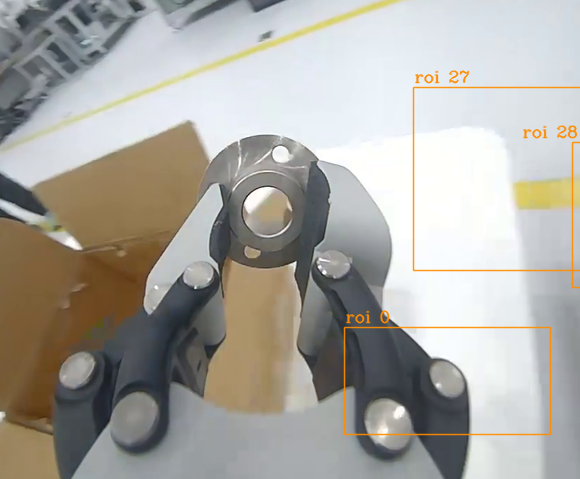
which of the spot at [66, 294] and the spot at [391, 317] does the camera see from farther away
the spot at [66, 294]

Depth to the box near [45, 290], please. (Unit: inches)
18 in

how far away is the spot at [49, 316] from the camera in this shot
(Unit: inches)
18 in

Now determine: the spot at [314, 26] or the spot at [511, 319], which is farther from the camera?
the spot at [314, 26]

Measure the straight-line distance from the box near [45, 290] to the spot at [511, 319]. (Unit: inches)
23 in

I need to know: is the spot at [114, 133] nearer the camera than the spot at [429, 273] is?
nope

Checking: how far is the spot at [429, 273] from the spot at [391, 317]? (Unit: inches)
3 in

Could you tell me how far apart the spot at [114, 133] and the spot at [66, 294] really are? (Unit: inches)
102 in

